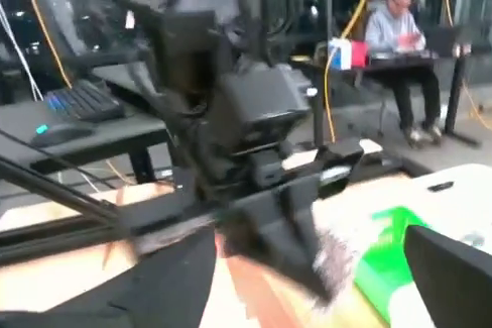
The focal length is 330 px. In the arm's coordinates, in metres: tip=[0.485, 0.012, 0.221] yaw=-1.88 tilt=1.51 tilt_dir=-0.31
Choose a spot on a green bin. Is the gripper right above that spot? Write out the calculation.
Green bin: at (387, 262)
Where the gripper would land: below the picture
Offset right in the picture: about 0.105 m
Offset up in the picture: about 0.254 m
Picture right, in the arm's axes = (cos(yaw), sin(yaw)) = (cos(-1.88), sin(-1.88)) = (-0.304, -0.953)
Picture up, in the arm's axes = (-sin(yaw), cos(yaw)) = (0.953, -0.304)
Move = offset right * picture right + offset up * picture up = 0.105 * (-0.304, -0.953) + 0.254 * (0.953, -0.304) = (0.210, -0.177) m
Goal = tip + move = (0.485, 0.012) + (0.210, -0.177) = (0.695, -0.165) m
Distance to move = sqrt(0.210^2 + (-0.177)^2) = 0.275 m
Lined up (within 0.02 m)? 0.275 >= 0.02, so no
